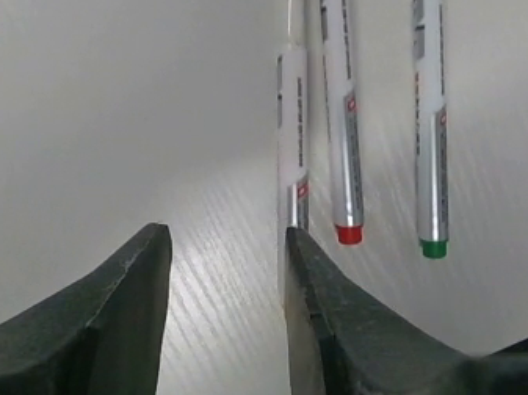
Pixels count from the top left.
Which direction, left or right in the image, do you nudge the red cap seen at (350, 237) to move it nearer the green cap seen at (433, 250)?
right

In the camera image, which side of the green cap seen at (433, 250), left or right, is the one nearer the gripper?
left

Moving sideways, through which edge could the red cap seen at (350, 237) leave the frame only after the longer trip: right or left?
left

